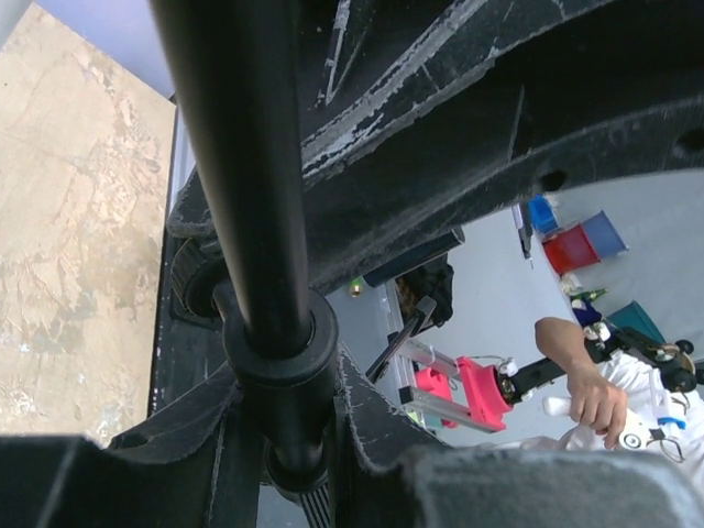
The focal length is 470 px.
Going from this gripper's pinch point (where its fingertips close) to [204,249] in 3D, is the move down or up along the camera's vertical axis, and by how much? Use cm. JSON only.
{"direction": "up", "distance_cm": 2.8}

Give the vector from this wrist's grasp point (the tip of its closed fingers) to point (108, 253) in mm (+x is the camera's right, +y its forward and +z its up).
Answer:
(-246, 346, 37)

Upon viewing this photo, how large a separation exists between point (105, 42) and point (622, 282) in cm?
268.0

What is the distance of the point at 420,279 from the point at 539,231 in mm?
1620

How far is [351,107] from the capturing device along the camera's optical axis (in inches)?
3.42

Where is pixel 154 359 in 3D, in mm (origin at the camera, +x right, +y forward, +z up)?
(-209, 485, -100)

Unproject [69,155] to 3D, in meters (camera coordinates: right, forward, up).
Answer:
(-0.316, 0.507, 0.121)

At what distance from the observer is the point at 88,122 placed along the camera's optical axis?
0.551m

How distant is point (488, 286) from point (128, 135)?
2.062m

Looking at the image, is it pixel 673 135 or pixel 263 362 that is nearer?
pixel 263 362

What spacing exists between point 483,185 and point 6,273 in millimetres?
439

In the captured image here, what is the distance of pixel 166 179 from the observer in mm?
625

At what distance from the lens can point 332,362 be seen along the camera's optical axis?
0.086 metres

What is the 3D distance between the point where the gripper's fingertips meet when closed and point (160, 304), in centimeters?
42.5

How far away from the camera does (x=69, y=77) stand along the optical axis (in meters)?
0.558

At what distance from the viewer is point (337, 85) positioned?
3.61 inches

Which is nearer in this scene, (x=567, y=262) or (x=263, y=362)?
(x=263, y=362)

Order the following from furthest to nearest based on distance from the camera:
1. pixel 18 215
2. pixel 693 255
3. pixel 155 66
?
pixel 693 255 → pixel 155 66 → pixel 18 215

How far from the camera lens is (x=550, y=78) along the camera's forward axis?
4.49 inches

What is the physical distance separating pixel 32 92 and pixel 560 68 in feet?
1.901

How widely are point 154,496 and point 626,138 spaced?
0.119 m

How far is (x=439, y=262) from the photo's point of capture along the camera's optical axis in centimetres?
157.3

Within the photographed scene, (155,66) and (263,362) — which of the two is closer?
(263,362)

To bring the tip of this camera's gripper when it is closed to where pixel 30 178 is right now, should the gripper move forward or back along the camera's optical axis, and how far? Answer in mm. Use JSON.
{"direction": "forward", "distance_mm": 307}

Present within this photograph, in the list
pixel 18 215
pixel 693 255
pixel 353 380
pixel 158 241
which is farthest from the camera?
pixel 693 255

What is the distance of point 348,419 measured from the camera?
0.273 ft

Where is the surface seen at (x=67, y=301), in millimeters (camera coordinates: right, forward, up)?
(-271, 431, -36)
